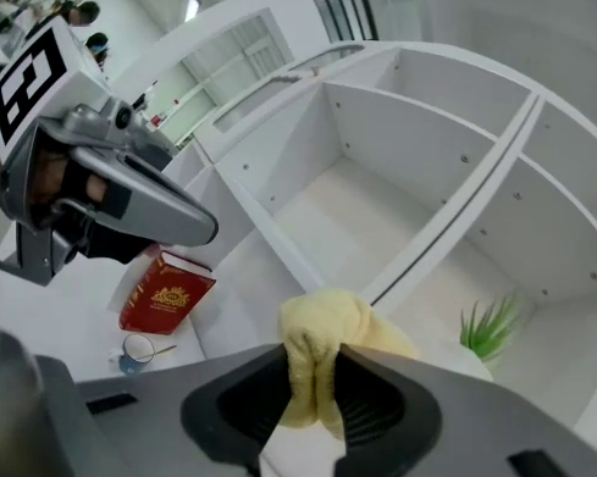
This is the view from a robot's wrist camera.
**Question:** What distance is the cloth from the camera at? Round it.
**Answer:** Relative to the camera, the cloth sits at a depth of 9 centimeters.

